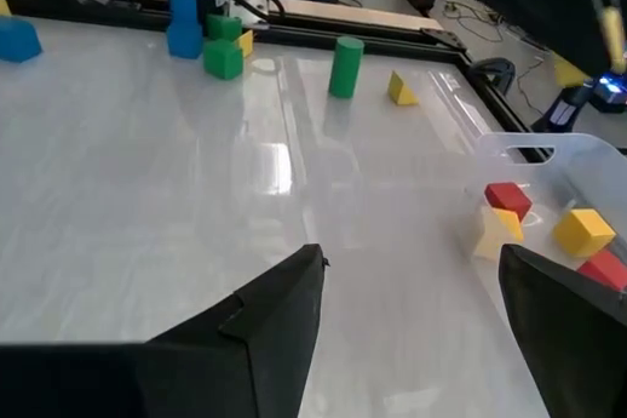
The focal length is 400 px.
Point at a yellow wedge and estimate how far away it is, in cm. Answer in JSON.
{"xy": [402, 91], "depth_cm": 47.4}
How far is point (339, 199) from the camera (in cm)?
34.4
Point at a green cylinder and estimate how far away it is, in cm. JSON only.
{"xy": [344, 66], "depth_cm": 44.3}
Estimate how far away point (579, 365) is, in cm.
7.2
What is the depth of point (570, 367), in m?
0.074
